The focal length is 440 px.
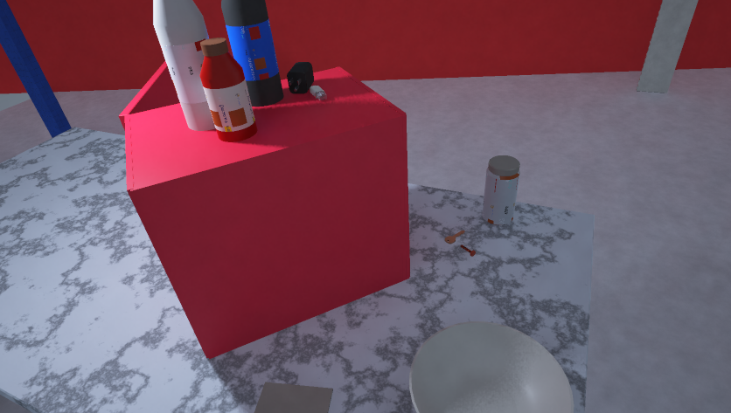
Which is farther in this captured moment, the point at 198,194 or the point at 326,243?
the point at 326,243

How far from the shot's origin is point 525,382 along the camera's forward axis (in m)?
0.587

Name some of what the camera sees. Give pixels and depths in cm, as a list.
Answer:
- bottle (226,92): 53.2 cm
- jar (501,189): 82.0 cm
- charger (300,78): 67.1 cm

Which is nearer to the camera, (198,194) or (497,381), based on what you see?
(198,194)

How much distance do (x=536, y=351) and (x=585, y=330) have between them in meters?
0.126

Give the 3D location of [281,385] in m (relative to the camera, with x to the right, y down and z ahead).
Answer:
(-0.119, 0.253, 0.622)

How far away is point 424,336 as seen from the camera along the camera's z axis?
2.213 ft

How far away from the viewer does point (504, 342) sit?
2.016ft

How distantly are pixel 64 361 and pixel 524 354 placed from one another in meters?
0.694

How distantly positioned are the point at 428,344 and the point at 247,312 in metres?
0.270

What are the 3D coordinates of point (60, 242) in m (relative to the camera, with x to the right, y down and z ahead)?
(-0.654, 0.077, 0.942)

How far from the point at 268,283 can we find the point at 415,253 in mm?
299

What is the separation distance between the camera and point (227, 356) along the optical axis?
672mm

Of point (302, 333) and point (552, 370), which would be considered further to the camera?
point (302, 333)

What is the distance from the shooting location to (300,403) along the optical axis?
597mm

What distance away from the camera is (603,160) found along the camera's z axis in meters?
2.557

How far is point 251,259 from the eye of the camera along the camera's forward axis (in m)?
0.609

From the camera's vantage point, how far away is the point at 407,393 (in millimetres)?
601
